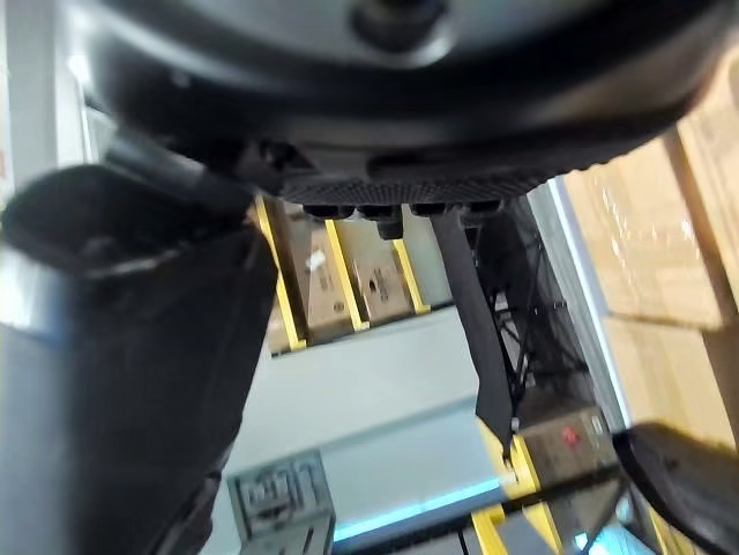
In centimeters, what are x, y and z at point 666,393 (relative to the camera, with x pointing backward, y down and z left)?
(-40.0, 12.4, -33.1)

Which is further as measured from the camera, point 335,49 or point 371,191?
point 371,191

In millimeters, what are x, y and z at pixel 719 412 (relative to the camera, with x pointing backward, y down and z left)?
(-332, 122, -330)

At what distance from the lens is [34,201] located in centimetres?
4.8

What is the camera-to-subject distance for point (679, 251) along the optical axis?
33.5cm

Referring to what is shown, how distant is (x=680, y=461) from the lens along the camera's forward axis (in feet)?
1.28

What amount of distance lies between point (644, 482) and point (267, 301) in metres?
0.58

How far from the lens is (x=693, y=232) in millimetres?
315

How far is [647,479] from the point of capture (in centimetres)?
44.6

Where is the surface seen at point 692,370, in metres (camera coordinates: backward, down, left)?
(-0.348, 0.085, -0.315)

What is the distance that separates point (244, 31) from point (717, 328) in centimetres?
42.7

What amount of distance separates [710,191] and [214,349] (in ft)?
1.29

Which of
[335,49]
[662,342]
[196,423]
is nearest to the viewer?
[335,49]

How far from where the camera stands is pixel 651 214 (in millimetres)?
356

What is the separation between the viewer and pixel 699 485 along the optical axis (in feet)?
1.19

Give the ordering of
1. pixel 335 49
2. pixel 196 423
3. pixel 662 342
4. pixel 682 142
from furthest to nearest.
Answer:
pixel 662 342, pixel 682 142, pixel 196 423, pixel 335 49

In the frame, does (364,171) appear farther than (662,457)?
No

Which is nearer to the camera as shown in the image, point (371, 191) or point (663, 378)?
point (371, 191)

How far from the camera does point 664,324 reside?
0.37m

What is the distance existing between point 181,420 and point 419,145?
0.07 meters

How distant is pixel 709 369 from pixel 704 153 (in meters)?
0.20

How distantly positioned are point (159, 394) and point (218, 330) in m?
0.01

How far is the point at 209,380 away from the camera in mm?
68
